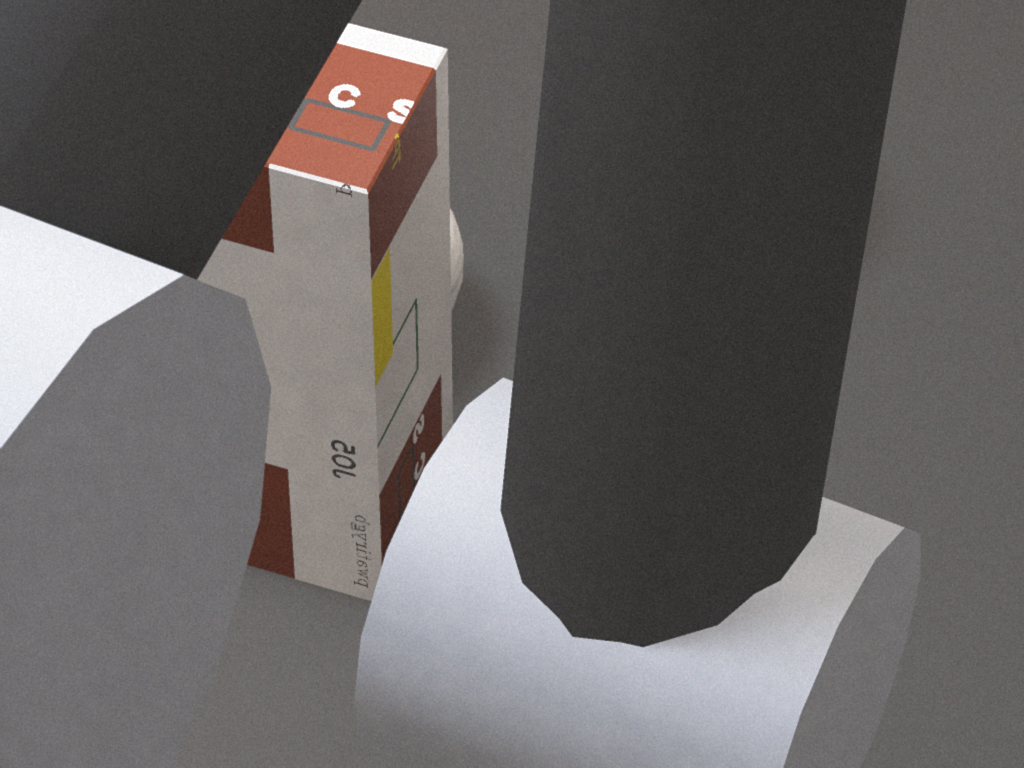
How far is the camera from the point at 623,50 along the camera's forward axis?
793 millimetres

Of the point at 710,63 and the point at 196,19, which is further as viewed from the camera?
the point at 710,63

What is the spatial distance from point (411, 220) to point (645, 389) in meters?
0.216

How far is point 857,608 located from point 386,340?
20.5cm

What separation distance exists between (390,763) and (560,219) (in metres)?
0.300

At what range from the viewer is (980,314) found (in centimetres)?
120.7

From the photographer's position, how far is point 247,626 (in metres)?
1.124

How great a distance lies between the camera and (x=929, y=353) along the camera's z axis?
119.6 cm

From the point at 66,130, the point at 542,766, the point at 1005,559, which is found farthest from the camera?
the point at 1005,559

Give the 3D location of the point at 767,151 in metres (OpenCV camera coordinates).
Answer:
(0.053, -0.048, 0.801)

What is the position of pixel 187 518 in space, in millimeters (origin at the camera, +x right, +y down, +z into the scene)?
(-41, 17, 491)

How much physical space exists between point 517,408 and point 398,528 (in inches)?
1.95

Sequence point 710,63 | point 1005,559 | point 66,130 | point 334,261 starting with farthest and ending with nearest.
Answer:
point 1005,559 → point 334,261 → point 710,63 → point 66,130

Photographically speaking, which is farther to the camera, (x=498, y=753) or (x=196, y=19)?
(x=498, y=753)

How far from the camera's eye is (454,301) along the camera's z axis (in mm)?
1171

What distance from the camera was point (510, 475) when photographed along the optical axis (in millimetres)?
896

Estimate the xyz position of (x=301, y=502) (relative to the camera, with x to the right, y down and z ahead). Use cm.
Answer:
(-6.1, 3.4, 110.6)

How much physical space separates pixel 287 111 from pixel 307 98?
1.646ft

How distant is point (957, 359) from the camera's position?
1.194 metres

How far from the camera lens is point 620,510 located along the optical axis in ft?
2.846

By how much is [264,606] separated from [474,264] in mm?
151

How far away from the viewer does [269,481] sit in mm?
1105

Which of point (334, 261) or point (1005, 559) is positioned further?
point (1005, 559)
